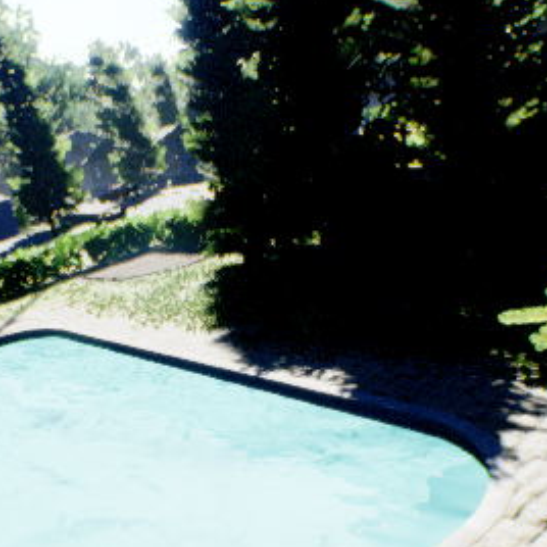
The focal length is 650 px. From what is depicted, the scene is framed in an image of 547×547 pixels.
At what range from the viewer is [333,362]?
14.9 m

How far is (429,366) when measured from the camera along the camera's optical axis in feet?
45.2

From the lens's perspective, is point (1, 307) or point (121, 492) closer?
point (121, 492)

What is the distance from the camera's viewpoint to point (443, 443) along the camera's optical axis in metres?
11.4

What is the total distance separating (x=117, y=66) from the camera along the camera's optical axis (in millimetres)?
74793

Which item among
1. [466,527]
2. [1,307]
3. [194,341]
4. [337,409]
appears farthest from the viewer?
[1,307]

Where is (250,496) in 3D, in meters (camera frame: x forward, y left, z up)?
(13.99, 0.54, -5.03)

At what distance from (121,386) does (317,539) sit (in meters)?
10.4

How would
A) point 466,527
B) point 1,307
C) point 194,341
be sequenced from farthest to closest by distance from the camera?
point 1,307, point 194,341, point 466,527

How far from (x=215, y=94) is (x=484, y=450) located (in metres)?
19.3

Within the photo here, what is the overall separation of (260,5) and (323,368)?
12071mm

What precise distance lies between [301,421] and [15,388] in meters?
14.3

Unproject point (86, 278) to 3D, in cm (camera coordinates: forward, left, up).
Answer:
(3156, 930, -41)

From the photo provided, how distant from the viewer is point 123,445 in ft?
60.2

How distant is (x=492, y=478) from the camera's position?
9381 millimetres

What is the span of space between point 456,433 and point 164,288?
1639 centimetres

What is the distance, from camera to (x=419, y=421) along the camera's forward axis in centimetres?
1176

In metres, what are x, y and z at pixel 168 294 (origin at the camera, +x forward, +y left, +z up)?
(24.41, 4.05, -0.95)

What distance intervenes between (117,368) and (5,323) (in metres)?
8.01

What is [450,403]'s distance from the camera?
1199 cm

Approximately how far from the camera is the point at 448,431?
443 inches

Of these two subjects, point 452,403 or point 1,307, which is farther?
point 1,307
